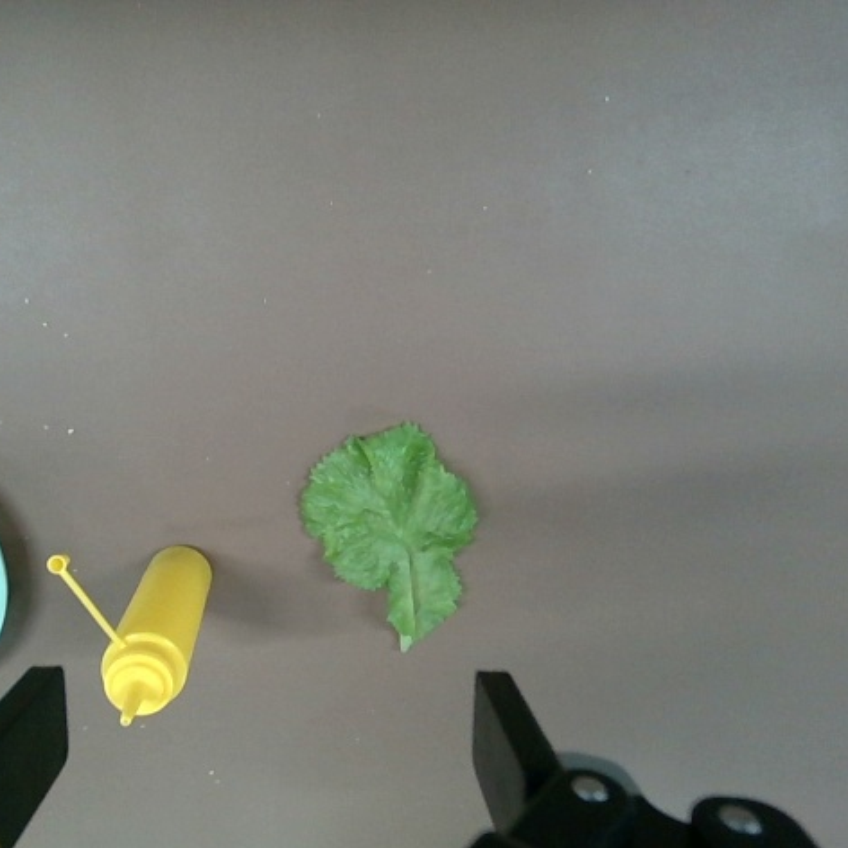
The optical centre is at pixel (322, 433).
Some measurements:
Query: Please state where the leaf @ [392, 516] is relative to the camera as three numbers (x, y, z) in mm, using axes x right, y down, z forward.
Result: (50, 59, 499)
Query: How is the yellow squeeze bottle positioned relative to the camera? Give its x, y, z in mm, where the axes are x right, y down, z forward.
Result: (-94, 120, 375)
